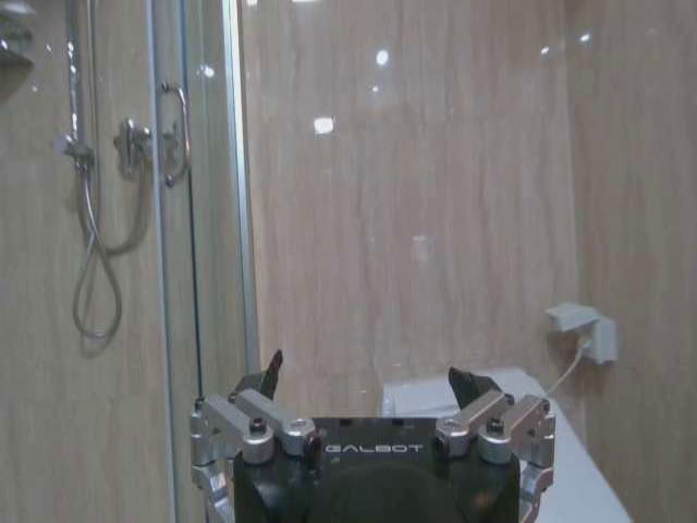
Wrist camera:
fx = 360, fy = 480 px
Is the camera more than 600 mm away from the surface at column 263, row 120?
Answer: Yes.
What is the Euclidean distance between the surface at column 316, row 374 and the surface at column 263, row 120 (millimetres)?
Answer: Roughly 634 mm.
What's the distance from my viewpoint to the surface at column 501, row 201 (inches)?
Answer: Roughly 46 in.
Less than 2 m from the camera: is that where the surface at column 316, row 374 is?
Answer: Yes.
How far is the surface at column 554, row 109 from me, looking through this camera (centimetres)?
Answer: Roughly 118 cm.
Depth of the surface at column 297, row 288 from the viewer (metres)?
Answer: Roughly 1.13 m.
